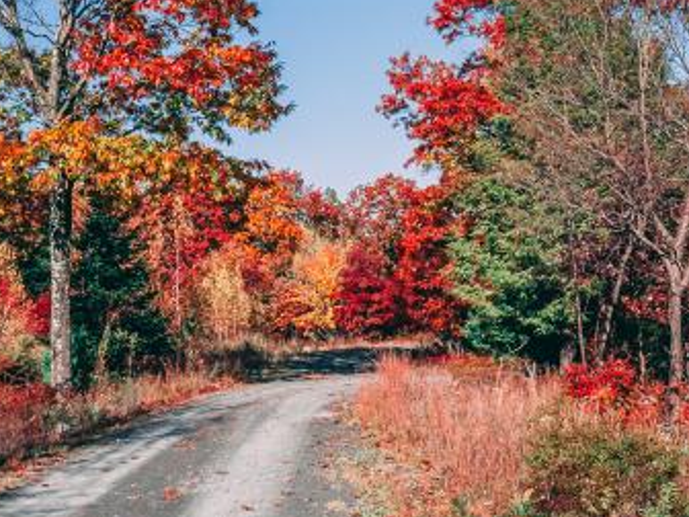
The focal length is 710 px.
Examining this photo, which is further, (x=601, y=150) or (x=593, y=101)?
(x=593, y=101)

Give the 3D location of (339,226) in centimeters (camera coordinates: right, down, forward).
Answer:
(-65, -250, 5178)

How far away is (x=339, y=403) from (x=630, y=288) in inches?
344

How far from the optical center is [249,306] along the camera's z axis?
33.7 meters

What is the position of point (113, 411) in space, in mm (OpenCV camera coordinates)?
(-4932, 3164, 14883)

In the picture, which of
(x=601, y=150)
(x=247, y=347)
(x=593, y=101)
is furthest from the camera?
(x=247, y=347)

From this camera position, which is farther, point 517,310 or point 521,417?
point 517,310

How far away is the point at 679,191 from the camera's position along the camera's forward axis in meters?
12.9

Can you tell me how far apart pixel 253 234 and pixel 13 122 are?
18.8 ft

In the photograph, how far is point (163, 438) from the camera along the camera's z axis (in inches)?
515

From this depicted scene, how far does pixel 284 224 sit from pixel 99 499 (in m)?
9.14

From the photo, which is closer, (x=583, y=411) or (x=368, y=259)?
(x=583, y=411)

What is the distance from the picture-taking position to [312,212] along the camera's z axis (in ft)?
170

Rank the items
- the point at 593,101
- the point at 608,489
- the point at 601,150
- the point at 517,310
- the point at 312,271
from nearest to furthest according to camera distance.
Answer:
1. the point at 608,489
2. the point at 601,150
3. the point at 593,101
4. the point at 517,310
5. the point at 312,271

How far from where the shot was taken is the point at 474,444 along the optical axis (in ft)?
29.6

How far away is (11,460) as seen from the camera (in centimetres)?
1117

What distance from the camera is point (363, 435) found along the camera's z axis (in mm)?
12762

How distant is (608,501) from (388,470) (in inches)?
167

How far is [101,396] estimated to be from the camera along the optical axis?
15.3m

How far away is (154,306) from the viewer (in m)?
26.0

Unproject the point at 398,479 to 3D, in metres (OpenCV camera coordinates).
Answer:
(0.65, 2.85, 9.59)

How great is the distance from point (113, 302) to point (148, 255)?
16.5 ft

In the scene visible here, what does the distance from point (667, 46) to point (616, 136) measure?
1.68 metres
